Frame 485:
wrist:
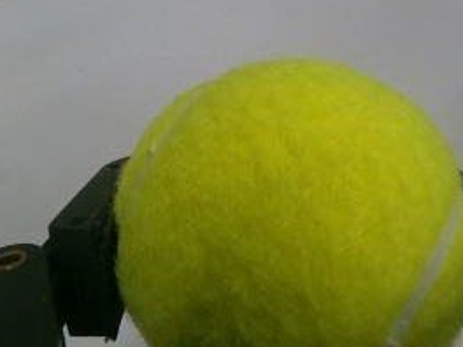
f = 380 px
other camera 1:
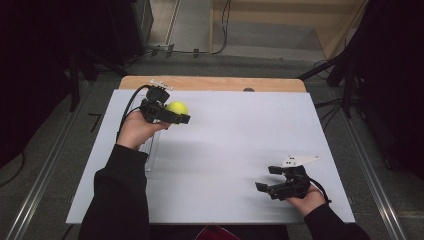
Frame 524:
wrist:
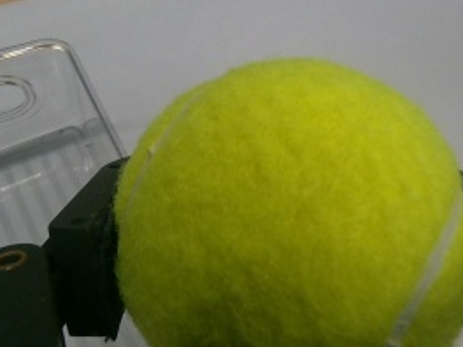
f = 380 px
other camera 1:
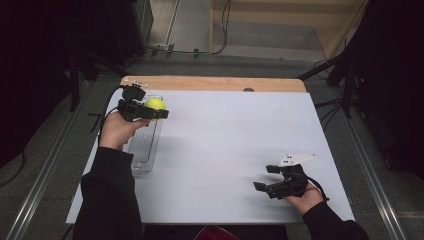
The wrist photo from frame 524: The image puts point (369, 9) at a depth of 331 mm.
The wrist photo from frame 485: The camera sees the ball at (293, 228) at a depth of 39 mm.
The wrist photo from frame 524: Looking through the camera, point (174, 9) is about 284 mm away.
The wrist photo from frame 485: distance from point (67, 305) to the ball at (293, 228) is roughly 56 mm
